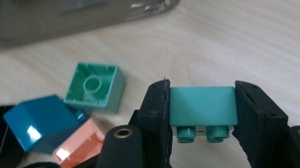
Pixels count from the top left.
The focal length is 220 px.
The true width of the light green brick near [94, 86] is 36 mm.
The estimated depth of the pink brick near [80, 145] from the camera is 136 mm.
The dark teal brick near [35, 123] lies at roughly 133 mm from the camera.
